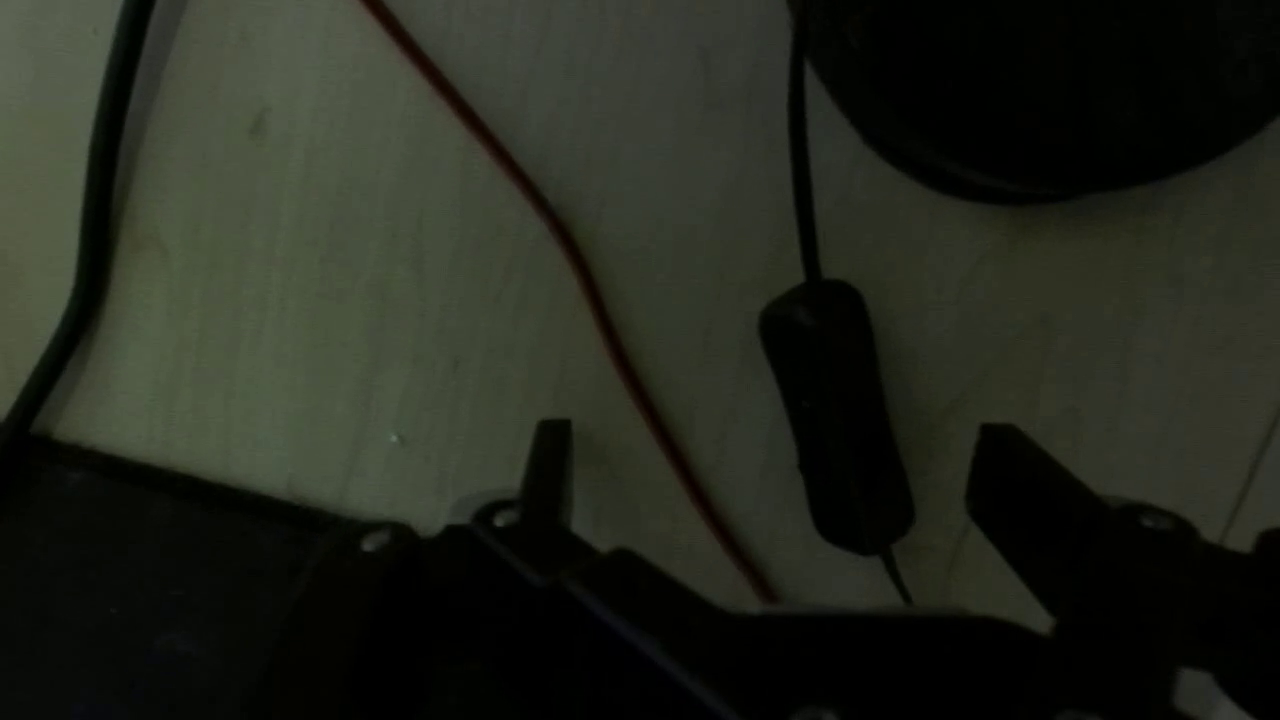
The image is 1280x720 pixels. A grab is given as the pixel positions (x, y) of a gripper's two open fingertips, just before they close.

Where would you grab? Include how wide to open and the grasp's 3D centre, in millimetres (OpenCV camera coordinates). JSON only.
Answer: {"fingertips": [[739, 445], [920, 385]], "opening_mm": 43, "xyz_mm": [42, 11, 162]}

